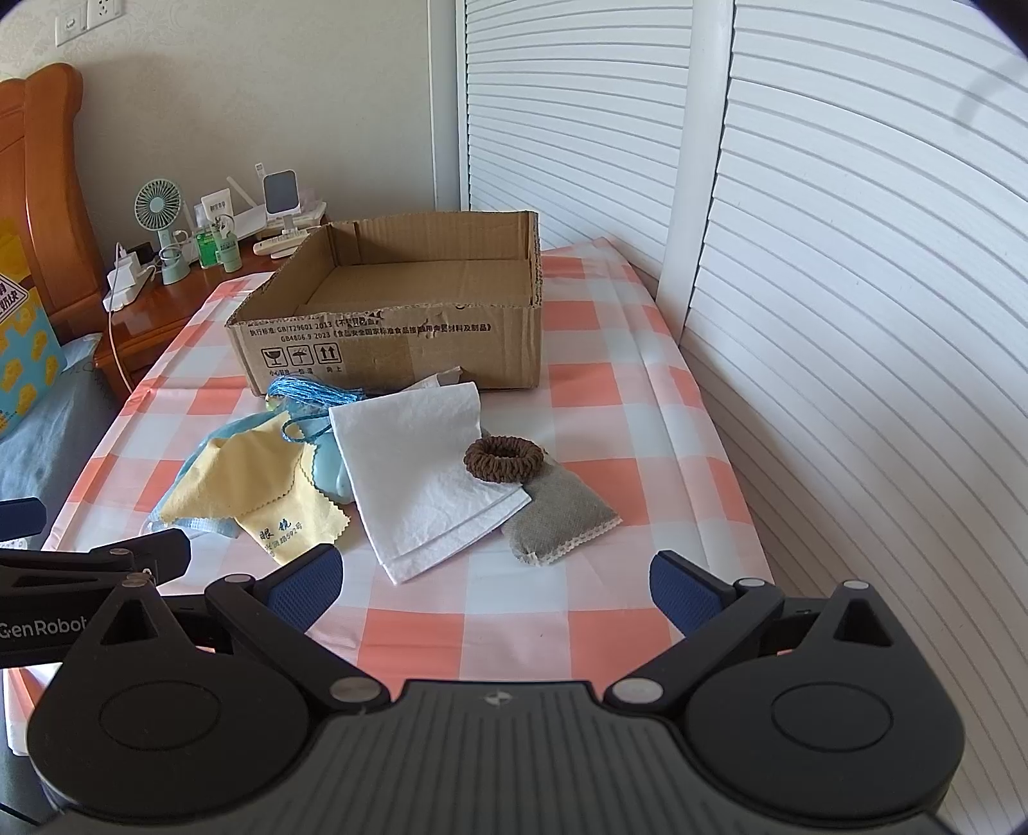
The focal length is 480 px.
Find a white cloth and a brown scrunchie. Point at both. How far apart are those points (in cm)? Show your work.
White cloth: pixel (423, 509), depth: about 28.3 cm
Brown scrunchie: pixel (501, 459), depth: about 28.7 cm
Offset in the image plane: about 5.5 cm
Depth offset = 28.7 - 28.3 = 0.4 cm
Total distance = sqrt(offset in the image plane^2 + depth offset^2) = sqrt(5.5^2 + 0.4^2) = 5.5 cm
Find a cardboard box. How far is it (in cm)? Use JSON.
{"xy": [430, 282], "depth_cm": 49.6}
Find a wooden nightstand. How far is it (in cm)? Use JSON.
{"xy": [148, 325], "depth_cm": 61.8}
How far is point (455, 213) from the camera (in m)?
0.503
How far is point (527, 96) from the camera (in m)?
0.650
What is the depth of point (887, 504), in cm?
29.3
